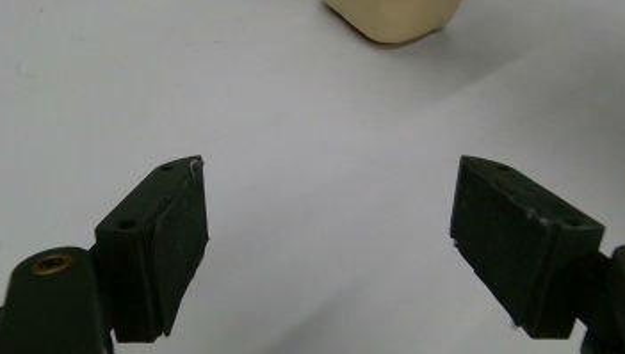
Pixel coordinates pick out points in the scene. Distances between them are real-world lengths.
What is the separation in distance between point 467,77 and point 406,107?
63 mm

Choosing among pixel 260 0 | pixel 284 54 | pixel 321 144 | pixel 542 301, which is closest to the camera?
pixel 542 301

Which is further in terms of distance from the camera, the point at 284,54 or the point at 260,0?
the point at 260,0

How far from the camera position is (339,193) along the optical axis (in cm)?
19.4

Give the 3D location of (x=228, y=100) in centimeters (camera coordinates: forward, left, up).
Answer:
(22.1, 4.8, 4.4)

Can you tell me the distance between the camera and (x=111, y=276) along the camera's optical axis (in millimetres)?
71

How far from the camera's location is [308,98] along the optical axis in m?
0.23

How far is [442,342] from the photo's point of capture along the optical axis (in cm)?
15.5

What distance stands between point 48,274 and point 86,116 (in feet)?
0.52

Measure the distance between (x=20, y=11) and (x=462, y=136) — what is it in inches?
11.30

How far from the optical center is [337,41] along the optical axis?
27.2 centimetres

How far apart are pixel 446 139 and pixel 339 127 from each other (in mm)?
64

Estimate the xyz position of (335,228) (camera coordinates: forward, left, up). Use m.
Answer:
(0.180, -0.011, -0.024)

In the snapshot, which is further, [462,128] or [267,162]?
[462,128]

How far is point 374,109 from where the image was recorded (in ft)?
0.77

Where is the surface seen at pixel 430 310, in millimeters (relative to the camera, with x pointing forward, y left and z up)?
(163, -50, -57)

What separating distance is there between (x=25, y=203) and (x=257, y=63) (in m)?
0.15

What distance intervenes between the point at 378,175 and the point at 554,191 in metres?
0.10

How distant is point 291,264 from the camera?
166 millimetres

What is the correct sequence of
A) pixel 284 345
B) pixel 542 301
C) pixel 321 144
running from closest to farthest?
pixel 542 301, pixel 284 345, pixel 321 144

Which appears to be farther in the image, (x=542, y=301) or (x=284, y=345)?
(x=284, y=345)

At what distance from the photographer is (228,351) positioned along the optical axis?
141 millimetres

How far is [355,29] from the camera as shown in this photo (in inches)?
11.26
